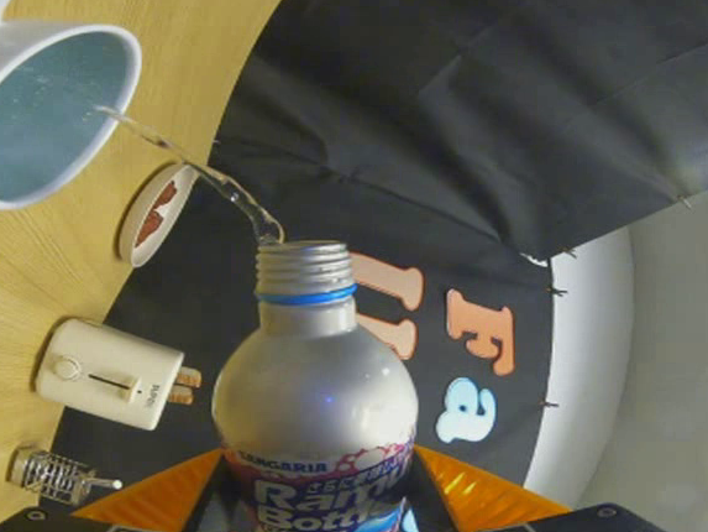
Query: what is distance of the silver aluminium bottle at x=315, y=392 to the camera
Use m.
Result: 0.098 meters
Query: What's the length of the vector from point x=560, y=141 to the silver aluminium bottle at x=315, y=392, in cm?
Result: 95.5 centimeters
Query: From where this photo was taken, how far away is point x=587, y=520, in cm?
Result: 6.6 centimeters
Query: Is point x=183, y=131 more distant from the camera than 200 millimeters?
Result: yes
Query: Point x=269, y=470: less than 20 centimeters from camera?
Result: yes
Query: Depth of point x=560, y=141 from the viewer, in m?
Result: 0.821 meters
